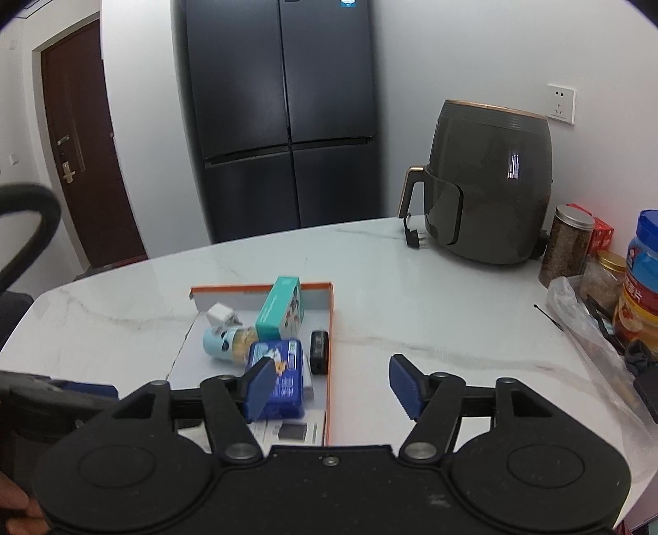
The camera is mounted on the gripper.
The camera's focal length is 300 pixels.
> Is the distance from the camera to the white marble table near <432, 296> smaller than the distance from the camera to the spot at pixel <469, 422>? Write 1 for yes and 0 for no.
0
> At what distance from the camera does the spot at pixel <500, 415> appear (centimetres)? Leave out the unit.
6.7
> What's the distance to the spot at pixel <502, 372> from the camera position (centimetres)? Leave out the unit.
34.7
> In terms of distance from the camera, by what margin does the spot at pixel <260, 182> exceed the spot at pixel <571, 393> (centimetres)? Leave out the unit.
104.4
> For my depth test, please say which of the spot at pixel <244, 166> and the spot at pixel <93, 178> is the farther object.
spot at pixel <93, 178>
